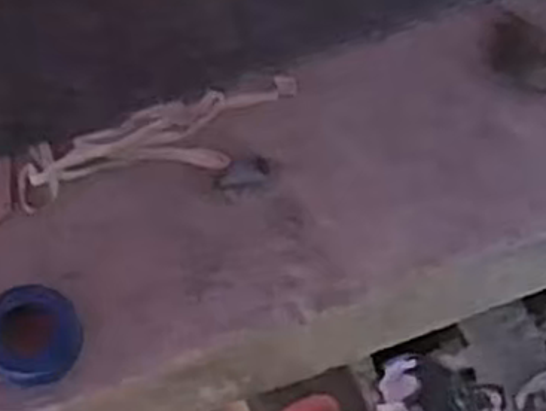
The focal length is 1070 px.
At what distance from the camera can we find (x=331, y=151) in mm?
805

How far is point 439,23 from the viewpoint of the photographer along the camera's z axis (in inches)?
33.13

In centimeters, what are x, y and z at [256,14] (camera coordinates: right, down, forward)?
(-1.2, -14.5, 81.3)

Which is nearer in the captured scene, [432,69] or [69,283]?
[69,283]

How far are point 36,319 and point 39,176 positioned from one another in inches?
4.33

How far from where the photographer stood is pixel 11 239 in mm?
750

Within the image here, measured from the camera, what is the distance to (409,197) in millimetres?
792

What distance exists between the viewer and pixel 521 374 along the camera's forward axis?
3.548ft

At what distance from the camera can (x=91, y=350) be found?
2.373 feet

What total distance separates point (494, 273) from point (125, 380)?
0.281 metres

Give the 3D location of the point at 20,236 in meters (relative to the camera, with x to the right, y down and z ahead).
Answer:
(-0.176, 0.021, 0.752)

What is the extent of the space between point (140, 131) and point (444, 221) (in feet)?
0.762

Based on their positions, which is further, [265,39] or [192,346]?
[265,39]

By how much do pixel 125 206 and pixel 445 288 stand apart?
0.238 metres

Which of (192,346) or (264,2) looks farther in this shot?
(264,2)

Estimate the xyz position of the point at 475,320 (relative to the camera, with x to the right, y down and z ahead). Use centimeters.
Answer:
(21.1, 12.0, 110.6)

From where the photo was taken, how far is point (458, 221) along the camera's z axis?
0.781m

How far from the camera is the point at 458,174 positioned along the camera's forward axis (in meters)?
0.801

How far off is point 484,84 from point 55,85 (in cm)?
32.5

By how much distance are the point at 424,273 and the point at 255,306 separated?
0.122 metres

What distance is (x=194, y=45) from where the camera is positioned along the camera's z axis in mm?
802
